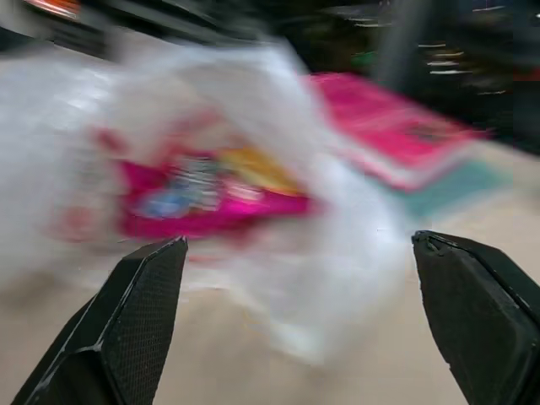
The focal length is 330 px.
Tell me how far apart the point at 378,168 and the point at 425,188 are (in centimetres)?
5.2

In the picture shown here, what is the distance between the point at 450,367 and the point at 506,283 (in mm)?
27

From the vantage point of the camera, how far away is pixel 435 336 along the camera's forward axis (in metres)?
0.086

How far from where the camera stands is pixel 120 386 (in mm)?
61

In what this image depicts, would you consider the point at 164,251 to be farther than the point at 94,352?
Yes

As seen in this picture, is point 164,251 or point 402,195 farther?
point 402,195

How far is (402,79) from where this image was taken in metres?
0.900

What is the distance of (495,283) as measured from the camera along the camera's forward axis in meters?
0.068

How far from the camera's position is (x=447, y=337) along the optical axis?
0.262 feet

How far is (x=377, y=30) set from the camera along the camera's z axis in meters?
0.867

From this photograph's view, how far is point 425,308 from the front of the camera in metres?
0.093

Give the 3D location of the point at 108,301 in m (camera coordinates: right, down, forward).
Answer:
(-0.031, 0.019, 0.064)

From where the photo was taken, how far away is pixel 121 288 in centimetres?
6.7

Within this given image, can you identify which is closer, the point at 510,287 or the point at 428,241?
the point at 510,287

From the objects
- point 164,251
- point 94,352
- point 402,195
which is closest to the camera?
point 94,352

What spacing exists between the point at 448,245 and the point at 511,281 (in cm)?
1.8

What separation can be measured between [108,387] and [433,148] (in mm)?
374

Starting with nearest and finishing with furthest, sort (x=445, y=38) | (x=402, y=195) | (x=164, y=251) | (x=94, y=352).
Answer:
(x=94, y=352) < (x=164, y=251) < (x=402, y=195) < (x=445, y=38)

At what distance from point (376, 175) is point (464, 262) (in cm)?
28.7

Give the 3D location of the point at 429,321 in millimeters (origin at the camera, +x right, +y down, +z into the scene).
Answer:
(45, 32, 90)

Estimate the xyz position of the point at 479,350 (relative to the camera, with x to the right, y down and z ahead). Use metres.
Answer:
(0.044, 0.030, 0.068)

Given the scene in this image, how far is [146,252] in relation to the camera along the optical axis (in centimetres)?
8.1

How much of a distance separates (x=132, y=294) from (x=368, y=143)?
1.051 ft
